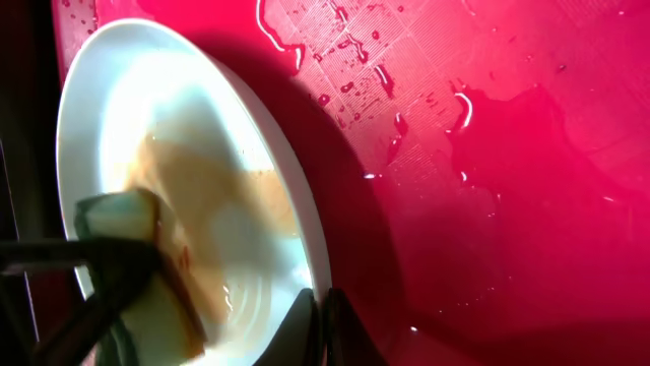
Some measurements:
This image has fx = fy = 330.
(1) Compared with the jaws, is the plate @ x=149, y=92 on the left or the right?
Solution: left
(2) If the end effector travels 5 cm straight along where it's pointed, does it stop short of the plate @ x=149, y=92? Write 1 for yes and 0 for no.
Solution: 1
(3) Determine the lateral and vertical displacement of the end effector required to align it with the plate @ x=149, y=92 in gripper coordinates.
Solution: 7.4 cm left, then 4.8 cm up
